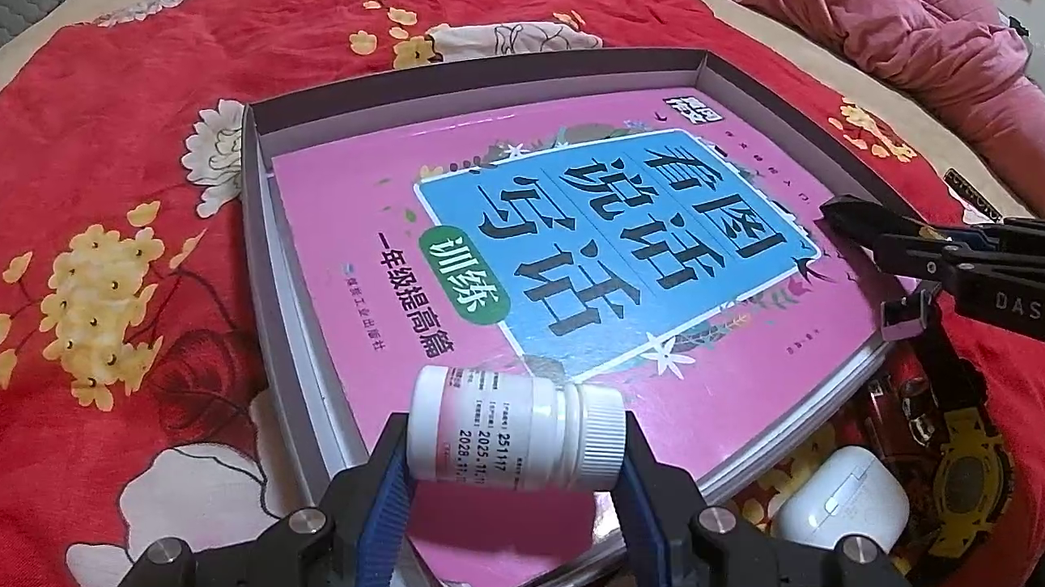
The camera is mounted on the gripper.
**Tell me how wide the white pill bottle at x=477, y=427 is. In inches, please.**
About 1.0 in

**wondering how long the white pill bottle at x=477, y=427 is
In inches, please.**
About 1.8 in

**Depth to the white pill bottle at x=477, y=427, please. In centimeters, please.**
About 10.2 cm

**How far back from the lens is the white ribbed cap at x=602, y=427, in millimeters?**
About 102 mm

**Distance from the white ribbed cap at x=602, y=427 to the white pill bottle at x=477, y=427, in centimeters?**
About 2.6 cm

